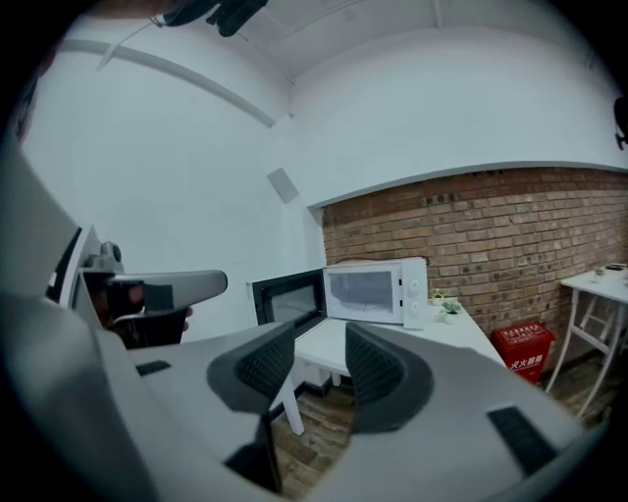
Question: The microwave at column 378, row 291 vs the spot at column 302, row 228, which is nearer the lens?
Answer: the microwave at column 378, row 291

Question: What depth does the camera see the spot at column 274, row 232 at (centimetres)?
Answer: 92.3 cm

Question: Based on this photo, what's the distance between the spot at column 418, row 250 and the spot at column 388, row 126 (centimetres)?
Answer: 73.3 cm

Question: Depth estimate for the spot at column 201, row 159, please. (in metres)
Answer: 0.584 m

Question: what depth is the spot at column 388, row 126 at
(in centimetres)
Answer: 65.2 cm

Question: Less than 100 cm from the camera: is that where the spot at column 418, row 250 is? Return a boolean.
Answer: true

